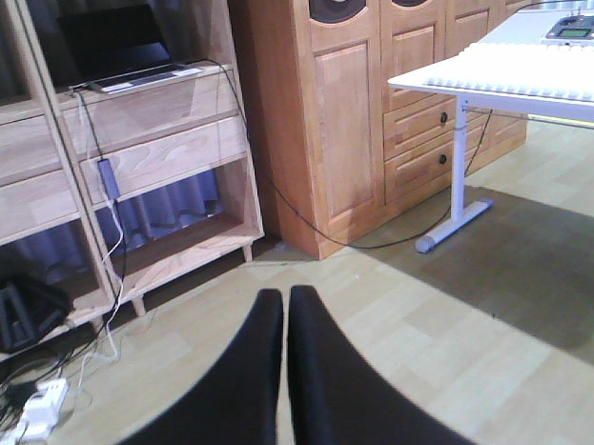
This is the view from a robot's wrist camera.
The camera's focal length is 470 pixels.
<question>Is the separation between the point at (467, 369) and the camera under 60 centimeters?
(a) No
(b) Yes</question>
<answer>(a) No</answer>
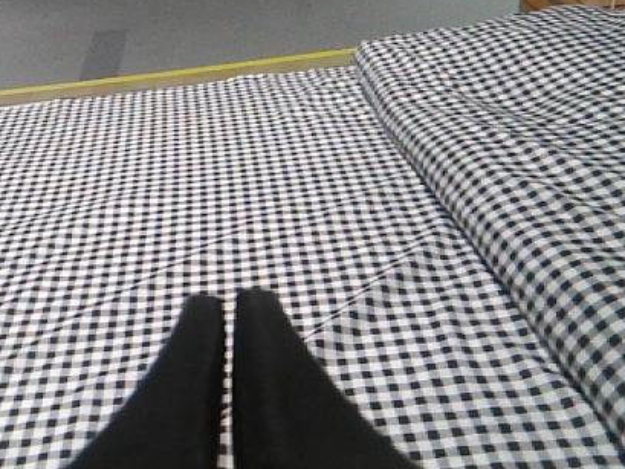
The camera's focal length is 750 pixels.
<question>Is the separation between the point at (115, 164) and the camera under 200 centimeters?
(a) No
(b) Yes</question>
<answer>(b) Yes</answer>
